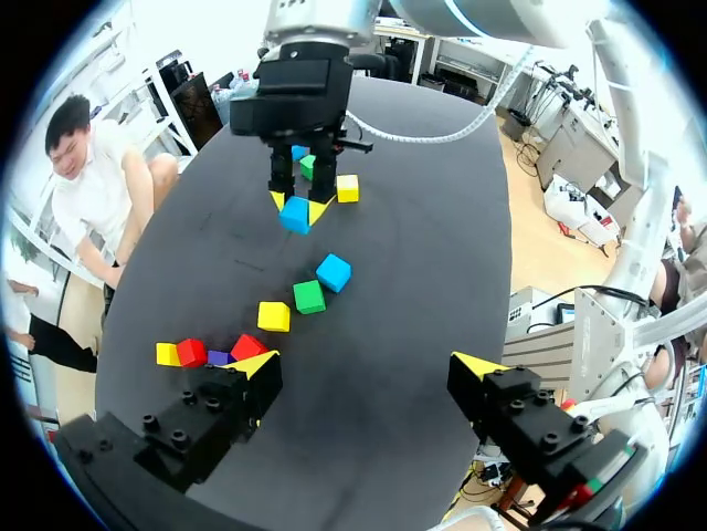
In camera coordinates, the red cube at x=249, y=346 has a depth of 0.229 m.
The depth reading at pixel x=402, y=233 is 0.324 m.
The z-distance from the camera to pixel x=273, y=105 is 0.114 m.
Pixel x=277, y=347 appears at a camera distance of 0.258 m.
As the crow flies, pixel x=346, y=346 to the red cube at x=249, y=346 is 0.114 m.
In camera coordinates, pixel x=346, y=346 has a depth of 0.264 m.
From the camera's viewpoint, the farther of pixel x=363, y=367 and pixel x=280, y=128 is pixel x=363, y=367.
